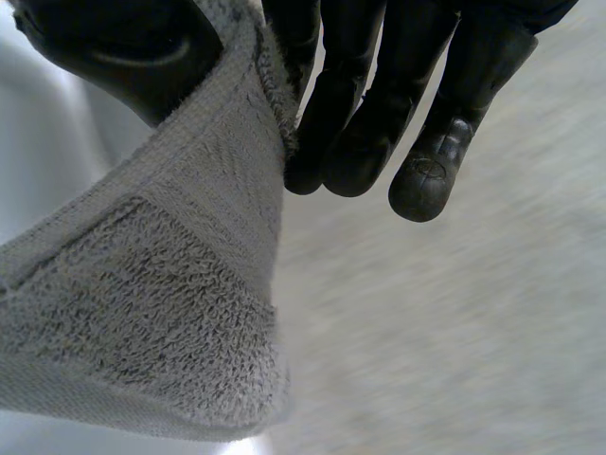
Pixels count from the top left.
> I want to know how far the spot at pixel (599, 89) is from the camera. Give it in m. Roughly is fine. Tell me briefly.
About 0.49 m from the camera.
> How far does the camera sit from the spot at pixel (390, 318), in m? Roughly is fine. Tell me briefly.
0.55 m or so.
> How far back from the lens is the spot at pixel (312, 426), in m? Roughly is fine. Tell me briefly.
Looks like 0.55 m.
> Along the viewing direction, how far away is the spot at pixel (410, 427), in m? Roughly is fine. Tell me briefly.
0.52 m from the camera.
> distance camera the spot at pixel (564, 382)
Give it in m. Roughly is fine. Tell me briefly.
I'd say 0.47 m.
